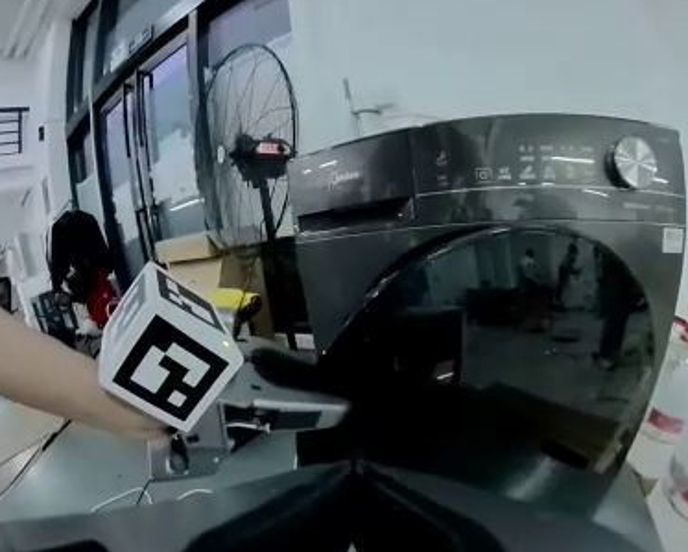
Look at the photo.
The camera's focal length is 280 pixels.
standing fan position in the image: 248,124
